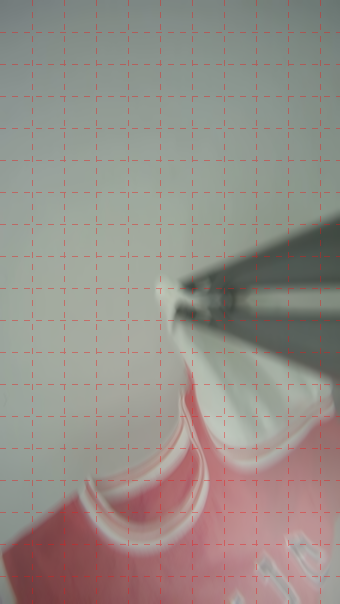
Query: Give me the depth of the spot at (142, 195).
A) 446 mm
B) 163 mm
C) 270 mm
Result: C) 270 mm
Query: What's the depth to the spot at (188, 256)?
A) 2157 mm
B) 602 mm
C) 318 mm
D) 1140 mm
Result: C) 318 mm
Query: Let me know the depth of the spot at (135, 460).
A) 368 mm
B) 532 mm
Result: A) 368 mm
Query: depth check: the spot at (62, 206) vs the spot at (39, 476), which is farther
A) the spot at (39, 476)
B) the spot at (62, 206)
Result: A) the spot at (39, 476)
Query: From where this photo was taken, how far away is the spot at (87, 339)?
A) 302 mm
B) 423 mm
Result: A) 302 mm
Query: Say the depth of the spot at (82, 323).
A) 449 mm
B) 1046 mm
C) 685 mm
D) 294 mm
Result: D) 294 mm
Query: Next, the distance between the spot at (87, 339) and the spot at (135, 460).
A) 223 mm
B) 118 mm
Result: A) 223 mm
